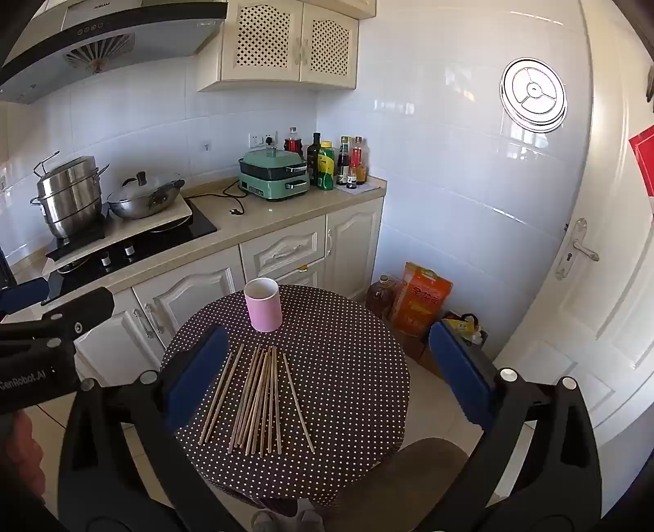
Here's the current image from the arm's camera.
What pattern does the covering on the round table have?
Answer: Small white dots on dark
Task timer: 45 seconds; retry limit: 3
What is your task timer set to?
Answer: 45 seconds
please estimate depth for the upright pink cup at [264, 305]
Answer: 54.4 cm
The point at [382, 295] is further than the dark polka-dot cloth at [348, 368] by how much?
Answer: 96.8 cm
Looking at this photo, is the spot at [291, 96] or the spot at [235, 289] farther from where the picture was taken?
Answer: the spot at [291, 96]
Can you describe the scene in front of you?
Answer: I'm in a kitchen, facing a round table with a pink cup and a scattering of thin wooden sticks on it. Behind it is a corner counter with cream cabinets, a black stove with metal cookware, a green appliance and several bottles. A white door stands on the right, and dark robot arms reach in from both sides.
